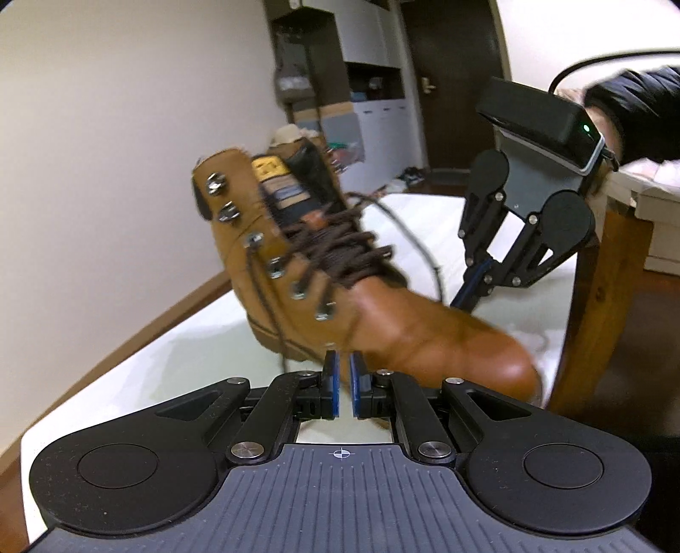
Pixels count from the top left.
1. How much distance lies between the surface at (432, 348) and the surface at (433, 181), point to point?
3.2 meters
2. Distance of the surface at (94, 355) from the lens?
1.3 meters
3. Report the depth value at the surface at (189, 143).
1.6 meters
4. How distant is the surface at (280, 81) from the surface at (542, 58)?
1.7 meters
5. Is the surface at (280, 81) nearer the camera than the surface at (433, 181) is? Yes or no?
Yes
